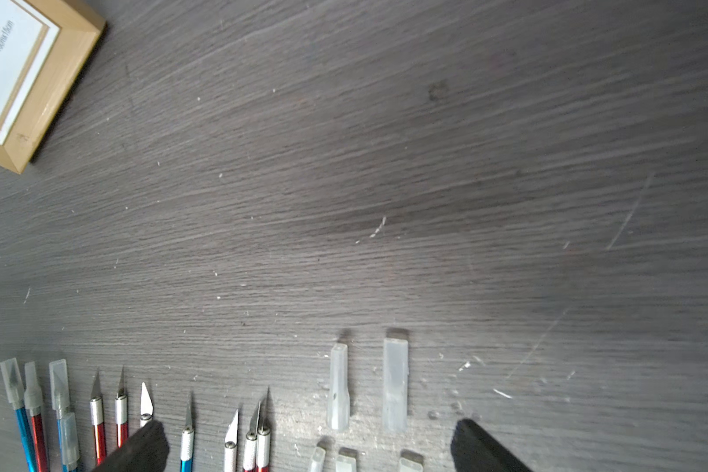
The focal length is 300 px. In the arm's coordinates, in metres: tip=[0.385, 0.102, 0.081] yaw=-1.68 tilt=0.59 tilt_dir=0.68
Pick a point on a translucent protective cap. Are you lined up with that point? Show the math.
Translucent protective cap: pixel (340, 398)
Where the gripper would land: (373, 360)
Offset right in the picture ≈ -0.015 m
Offset up in the picture ≈ -0.019 m
Picture right, in the arm's axes = (cos(yaw), sin(yaw)) = (cos(-1.68), sin(-1.68)) = (-0.109, -0.994)
Picture up, in the arm's axes = (-sin(yaw), cos(yaw)) = (0.994, -0.109)
Move = offset right × picture right + offset up × picture up = -0.015 × (-0.109, -0.994) + (-0.019) × (0.994, -0.109) = (-0.017, 0.017) m
New position = tip + move = (0.385, 0.102) + (-0.017, 0.017) = (0.368, 0.119) m
Length of the move = √((-0.017)² + 0.017²) = 0.024 m
Lined up (within 0.02 m)? 0.024 ≥ 0.02, so no
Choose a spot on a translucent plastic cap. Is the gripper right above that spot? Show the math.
Translucent plastic cap: pixel (11, 377)
Where the gripper would land: (373, 360)
Offset right in the picture ≈ -0.370 m
Offset up in the picture ≈ -0.072 m
Picture right, in the arm's axes = (cos(yaw), sin(yaw)) = (cos(-1.68), sin(-1.68)) = (-0.109, -0.994)
Picture up, in the arm's axes = (-sin(yaw), cos(yaw)) = (0.994, -0.109)
Move = offset right × picture right + offset up × picture up = -0.370 × (-0.109, -0.994) + (-0.072) × (0.994, -0.109) = (-0.031, 0.376) m
New position = tip + move = (0.385, 0.102) + (-0.031, 0.376) = (0.354, 0.478) m
Length of the move = √((-0.031)² + 0.376²) = 0.377 m
Lined up (within 0.02 m)? 0.377 ≥ 0.02, so no
